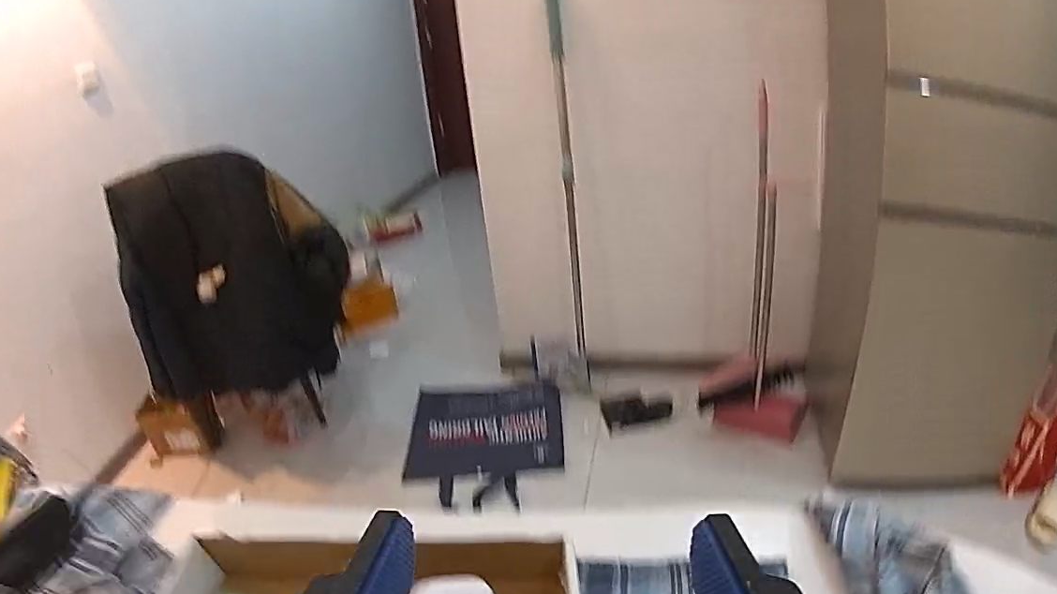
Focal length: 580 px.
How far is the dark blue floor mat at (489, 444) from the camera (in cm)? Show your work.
True size ≈ 43.9 cm
Edges: (407, 450), (564, 439)
Size in the image = √((564 − 407)² + (450 − 439)²) = 157 px
Distance = focal length × true size ÷ size in the image = 580 × 43.9 ÷ 157 = 162.2 cm
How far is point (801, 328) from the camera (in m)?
1.56
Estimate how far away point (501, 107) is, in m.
1.41
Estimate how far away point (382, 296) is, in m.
2.20
